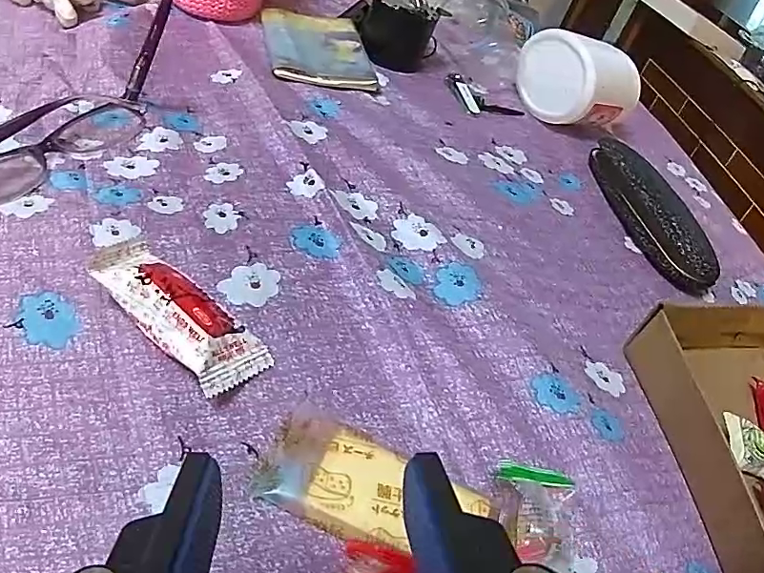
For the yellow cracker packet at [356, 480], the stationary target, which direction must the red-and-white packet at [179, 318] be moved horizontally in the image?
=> right
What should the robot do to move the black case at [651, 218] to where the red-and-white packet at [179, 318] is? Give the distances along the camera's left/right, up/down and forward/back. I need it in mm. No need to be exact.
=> left by 293 mm, then down by 71 mm, then back by 162 mm
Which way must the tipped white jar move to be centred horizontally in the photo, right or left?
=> left
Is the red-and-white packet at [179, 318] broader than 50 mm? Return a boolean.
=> false
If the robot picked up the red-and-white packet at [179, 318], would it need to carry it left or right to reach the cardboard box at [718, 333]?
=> right
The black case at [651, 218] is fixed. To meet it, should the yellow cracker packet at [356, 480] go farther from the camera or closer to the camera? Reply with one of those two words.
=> farther
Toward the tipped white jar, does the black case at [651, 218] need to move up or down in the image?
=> up
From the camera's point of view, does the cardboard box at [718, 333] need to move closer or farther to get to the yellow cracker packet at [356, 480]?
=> closer
